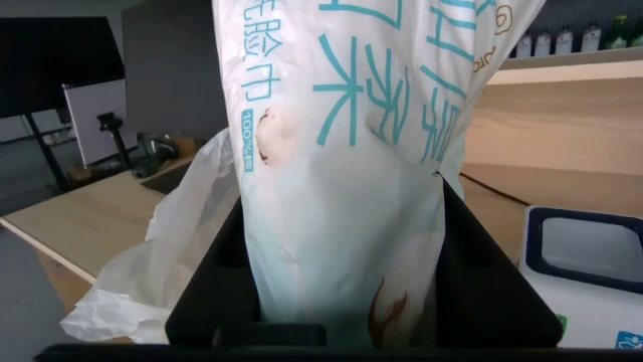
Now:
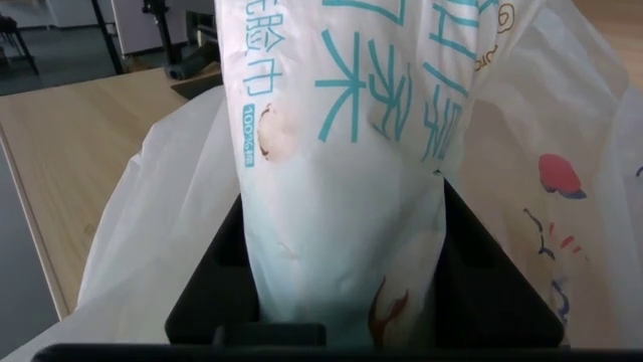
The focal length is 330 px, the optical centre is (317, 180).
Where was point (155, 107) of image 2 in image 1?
[132, 199]
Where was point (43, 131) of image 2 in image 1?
[58, 228]
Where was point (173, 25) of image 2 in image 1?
[125, 136]
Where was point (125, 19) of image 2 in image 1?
[86, 138]
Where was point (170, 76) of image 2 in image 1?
[136, 177]
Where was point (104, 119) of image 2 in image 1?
[99, 212]
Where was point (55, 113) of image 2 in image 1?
[60, 216]
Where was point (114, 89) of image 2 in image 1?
[96, 193]
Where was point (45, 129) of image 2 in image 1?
[59, 226]
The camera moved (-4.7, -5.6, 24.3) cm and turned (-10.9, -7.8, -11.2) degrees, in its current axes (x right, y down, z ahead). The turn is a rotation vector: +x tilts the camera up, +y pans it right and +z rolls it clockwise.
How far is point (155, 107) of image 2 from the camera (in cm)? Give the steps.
In image 1: (132, 199)
Lens distortion: small
With the camera's turn undone = (132, 199) rotated by (10.9, 7.8, 11.2) degrees = (190, 106)
Shift in x = 190 - 155 = 35 px
Pixels from centre = 190 - 317 = -127 px
Depth = (focal length * move right - pixels from centre * move ahead) / shift = (330 * (-4.7) - (-127) * 24.3) / 35 = (-1551 - (-3086.1)) / 35 = 1535.1 / 35 = 43.9 cm
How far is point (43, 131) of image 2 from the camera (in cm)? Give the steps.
In image 1: (58, 228)
Lens distortion: small
With the camera's turn undone = (58, 228) rotated by (10.9, 7.8, 11.2) degrees = (125, 121)
Shift in x = 125 - 43 = 82 px
Pixels from centre = 125 - 317 = -192 px
Depth = (focal length * move right - pixels from centre * move ahead) / shift = (330 * (-4.7) - (-192) * 24.3) / 82 = (-1551 - (-4665.6)) / 82 = 3114.6 / 82 = 38.0 cm
